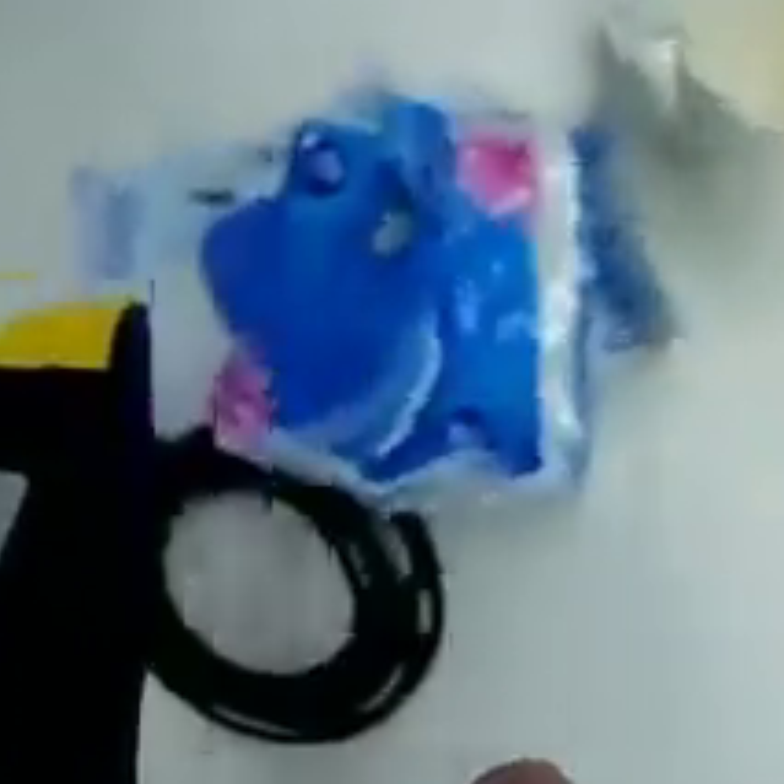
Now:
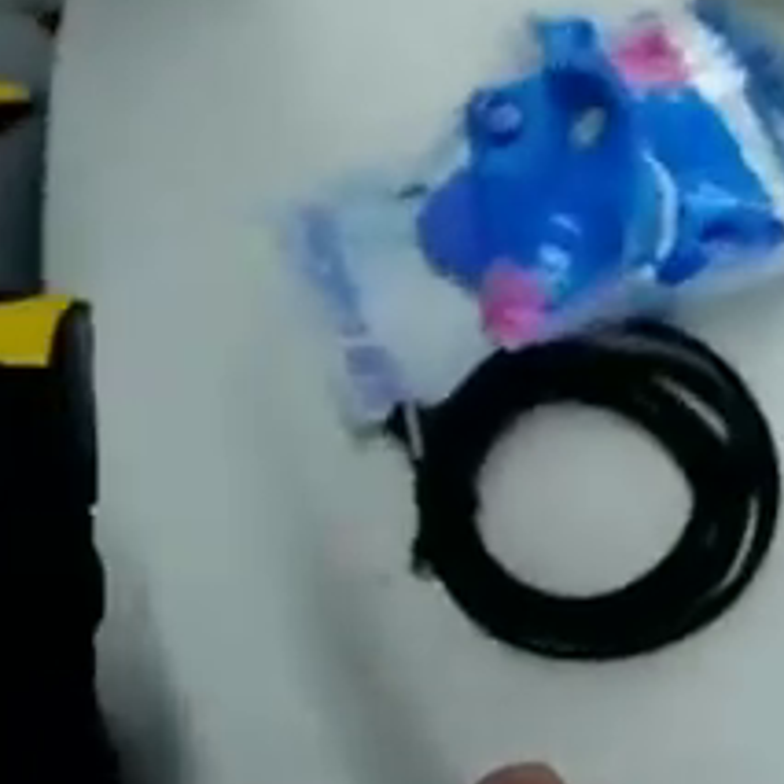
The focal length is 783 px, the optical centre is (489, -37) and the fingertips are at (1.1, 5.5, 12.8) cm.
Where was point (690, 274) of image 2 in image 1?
[415, 467]
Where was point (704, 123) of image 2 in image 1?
[519, 280]
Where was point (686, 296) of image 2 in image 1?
[400, 488]
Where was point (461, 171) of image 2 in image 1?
[267, 200]
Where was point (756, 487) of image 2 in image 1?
[405, 654]
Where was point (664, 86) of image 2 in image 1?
[497, 217]
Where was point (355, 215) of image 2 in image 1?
[154, 202]
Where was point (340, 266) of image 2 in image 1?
[122, 252]
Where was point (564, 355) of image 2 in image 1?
[268, 477]
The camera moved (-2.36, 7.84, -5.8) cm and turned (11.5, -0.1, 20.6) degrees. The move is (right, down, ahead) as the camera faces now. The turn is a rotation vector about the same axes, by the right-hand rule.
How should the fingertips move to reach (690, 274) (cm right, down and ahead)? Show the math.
In image 1: (415, 467)
Lens distortion: too large to triangulate
Depth ≈ 20.3 cm
Right of the camera ≈ 5.6 cm
Down from the camera ≈ 8.8 cm
Offset = (right, down, depth) − fingertips = (5.6, 8.8, 20.3) − (1.1, 5.5, 12.8) = (4.5, 3.3, 7.5) cm
Between the fingers? no
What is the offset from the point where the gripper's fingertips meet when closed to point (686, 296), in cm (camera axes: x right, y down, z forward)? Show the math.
In image 1: (400, 488)
Lens distortion: too large to triangulate
Depth ≈ 20.4 cm
Right of the camera ≈ 5.6 cm
Down from the camera ≈ 9.5 cm
Offset = (right, down, depth) − fingertips = (5.6, 9.5, 20.4) − (1.1, 5.5, 12.8) = (4.5, 4.0, 7.6) cm
Between the fingers? no
